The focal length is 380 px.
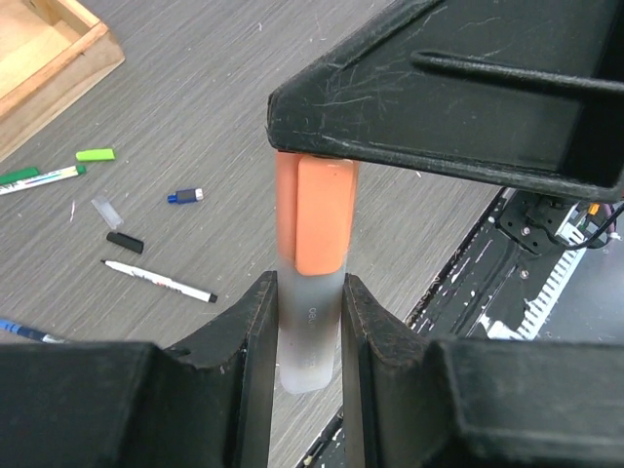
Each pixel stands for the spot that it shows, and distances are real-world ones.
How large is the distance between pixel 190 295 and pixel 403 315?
0.245 metres

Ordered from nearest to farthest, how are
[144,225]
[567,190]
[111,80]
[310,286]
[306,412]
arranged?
1. [567,190]
2. [310,286]
3. [306,412]
4. [144,225]
5. [111,80]

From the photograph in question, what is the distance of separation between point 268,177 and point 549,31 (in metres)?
0.403

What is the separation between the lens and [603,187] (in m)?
0.084

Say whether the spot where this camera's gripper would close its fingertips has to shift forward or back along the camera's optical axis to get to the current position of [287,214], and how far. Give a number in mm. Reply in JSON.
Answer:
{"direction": "back", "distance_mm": 28}

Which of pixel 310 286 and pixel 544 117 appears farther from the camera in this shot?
pixel 310 286

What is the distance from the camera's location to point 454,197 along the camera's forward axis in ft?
1.630

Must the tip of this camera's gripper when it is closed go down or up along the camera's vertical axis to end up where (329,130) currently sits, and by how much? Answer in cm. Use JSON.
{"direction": "up", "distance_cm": 4.1}

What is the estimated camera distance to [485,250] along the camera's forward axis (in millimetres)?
483

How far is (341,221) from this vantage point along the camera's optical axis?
0.121 m

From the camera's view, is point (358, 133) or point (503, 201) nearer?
point (358, 133)

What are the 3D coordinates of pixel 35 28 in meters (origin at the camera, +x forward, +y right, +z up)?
(0.477, -0.349, 0.261)

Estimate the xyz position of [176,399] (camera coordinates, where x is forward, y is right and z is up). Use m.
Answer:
(0.046, -0.017, -0.020)

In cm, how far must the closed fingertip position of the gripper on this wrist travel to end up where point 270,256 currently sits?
30.2

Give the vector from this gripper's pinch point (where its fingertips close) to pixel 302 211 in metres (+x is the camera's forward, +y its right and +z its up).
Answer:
(-0.031, -0.001, 0.024)

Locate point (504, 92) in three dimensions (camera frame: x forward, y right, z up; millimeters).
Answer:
(86, 44, 33)

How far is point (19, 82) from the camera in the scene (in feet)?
1.505

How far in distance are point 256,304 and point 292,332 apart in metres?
0.043

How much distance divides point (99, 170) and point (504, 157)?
0.468m

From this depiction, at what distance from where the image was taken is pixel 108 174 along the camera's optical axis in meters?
0.448

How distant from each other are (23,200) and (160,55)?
24.4 centimetres

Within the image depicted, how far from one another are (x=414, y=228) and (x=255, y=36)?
33.8cm

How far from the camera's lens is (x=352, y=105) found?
87 mm

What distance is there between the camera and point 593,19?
0.272ft

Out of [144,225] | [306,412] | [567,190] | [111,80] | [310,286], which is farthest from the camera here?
[111,80]

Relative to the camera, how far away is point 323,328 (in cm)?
14.4

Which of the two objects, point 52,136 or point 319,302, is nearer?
point 319,302
